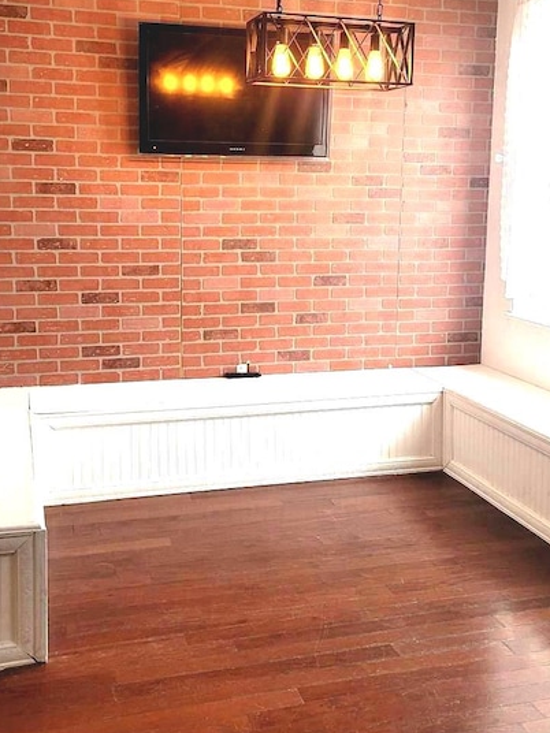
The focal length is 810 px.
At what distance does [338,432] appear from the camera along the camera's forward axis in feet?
14.4

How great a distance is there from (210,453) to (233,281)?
3.08ft

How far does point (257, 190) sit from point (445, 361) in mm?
1566

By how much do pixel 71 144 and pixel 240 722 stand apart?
9.25 ft

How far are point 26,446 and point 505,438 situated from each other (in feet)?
7.31

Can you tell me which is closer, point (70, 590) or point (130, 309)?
point (70, 590)

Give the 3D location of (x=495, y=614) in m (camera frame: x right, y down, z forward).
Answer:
(0.82, 0.91, 3.12)

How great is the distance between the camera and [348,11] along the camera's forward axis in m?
4.31

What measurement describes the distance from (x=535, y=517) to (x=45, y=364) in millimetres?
2513

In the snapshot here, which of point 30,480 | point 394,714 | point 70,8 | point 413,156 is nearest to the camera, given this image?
point 394,714

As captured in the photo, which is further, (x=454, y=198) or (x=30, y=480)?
(x=454, y=198)

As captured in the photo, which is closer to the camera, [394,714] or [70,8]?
[394,714]

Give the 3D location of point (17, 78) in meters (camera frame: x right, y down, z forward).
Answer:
(-1.28, -1.43, 3.90)

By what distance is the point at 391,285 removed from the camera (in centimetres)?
470

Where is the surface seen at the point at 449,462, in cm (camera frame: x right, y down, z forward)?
(96, 52, 455)

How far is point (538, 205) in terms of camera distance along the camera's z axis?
13.9ft

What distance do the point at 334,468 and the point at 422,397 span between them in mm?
618

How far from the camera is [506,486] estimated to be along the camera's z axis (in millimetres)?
4028

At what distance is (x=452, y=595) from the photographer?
10.6 feet

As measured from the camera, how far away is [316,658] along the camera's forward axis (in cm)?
281

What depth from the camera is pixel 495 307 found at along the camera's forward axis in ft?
15.7

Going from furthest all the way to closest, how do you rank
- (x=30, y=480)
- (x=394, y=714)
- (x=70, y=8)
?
(x=70, y=8) > (x=30, y=480) > (x=394, y=714)

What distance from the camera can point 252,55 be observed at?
303 centimetres
